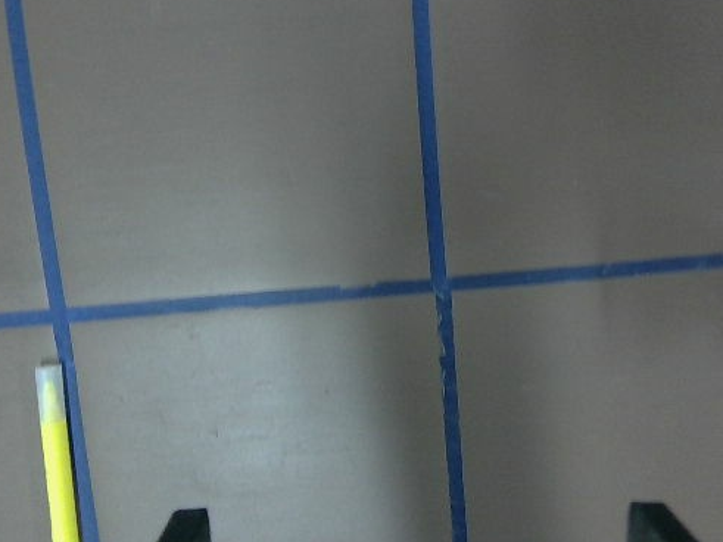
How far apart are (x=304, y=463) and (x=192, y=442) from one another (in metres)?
0.074

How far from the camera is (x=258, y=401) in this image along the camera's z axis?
1.445ft

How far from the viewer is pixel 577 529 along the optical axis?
459 millimetres

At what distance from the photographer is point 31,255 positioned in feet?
1.389

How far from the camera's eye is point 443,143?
0.422 meters

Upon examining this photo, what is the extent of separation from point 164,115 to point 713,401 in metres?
0.396

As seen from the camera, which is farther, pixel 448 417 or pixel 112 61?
pixel 448 417

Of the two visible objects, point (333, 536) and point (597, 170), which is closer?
point (597, 170)

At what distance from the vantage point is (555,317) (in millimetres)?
438

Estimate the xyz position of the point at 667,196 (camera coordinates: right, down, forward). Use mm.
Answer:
(192, -47, 429)

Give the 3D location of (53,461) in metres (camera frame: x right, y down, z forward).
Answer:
(-0.195, 0.121, 0.432)

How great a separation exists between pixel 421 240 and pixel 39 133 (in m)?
0.242

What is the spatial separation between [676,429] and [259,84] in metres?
0.348

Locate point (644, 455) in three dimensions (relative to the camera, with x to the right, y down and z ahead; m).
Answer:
(0.188, 0.123, 0.453)

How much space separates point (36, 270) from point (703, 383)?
0.433 m

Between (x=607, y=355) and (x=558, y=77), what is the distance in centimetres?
17.9

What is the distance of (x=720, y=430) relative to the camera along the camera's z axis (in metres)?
0.452

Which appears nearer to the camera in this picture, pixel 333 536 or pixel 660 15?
pixel 660 15

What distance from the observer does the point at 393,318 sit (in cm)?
43.5

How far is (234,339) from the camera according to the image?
0.434 metres

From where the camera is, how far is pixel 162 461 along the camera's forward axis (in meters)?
0.444
